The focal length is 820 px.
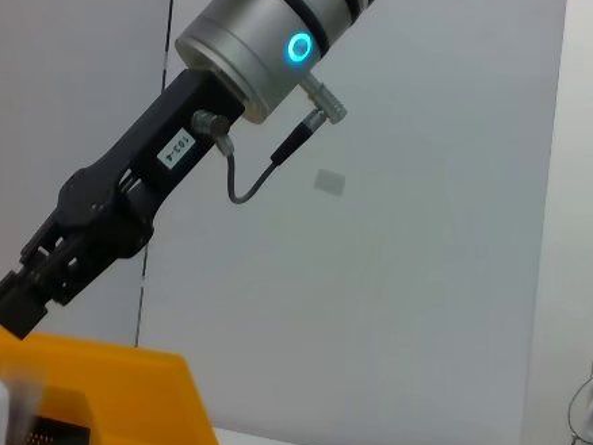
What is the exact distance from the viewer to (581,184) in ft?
8.08

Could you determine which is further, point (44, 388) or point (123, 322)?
point (123, 322)

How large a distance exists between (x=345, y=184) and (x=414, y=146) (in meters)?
0.07

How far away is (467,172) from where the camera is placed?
78.4cm

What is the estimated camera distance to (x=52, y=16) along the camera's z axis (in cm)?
69.8

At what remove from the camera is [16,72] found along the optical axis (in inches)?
25.90

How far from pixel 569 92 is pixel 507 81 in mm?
1813

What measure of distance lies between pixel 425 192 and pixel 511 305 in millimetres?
129

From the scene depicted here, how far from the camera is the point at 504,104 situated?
781mm

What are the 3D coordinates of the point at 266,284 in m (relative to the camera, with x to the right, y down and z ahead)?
(-0.031, 0.063, 0.828)

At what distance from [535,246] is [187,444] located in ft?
1.28

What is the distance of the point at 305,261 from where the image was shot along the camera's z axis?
0.82m

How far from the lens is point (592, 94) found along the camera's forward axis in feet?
8.07

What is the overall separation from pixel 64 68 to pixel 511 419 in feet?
1.66

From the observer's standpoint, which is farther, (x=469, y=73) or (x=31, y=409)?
(x=469, y=73)

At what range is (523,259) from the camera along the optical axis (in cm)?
76.6

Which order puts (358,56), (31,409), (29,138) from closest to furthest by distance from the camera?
(31,409), (29,138), (358,56)

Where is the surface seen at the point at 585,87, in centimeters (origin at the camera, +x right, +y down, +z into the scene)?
(83.5, -39.3, 246.7)

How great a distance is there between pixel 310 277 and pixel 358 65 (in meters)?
0.21

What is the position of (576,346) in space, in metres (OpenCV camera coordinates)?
(0.802, 0.359, 2.440)

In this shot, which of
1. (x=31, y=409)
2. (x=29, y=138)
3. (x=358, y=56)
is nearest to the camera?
(x=31, y=409)

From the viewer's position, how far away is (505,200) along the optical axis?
0.77m
